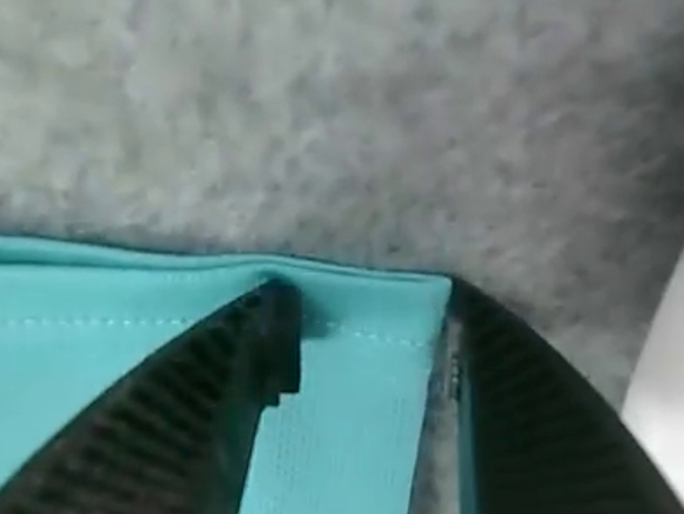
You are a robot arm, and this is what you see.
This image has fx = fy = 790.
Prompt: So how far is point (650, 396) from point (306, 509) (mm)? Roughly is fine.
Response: 65 mm

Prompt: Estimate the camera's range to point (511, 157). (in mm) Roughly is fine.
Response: 103 mm

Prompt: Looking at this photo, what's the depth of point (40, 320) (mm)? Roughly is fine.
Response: 122 mm

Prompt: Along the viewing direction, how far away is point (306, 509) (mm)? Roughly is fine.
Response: 147 mm

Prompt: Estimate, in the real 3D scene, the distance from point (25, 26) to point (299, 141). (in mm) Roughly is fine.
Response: 37 mm

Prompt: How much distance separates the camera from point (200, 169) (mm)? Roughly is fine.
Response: 107 mm

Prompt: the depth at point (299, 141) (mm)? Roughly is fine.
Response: 104 mm

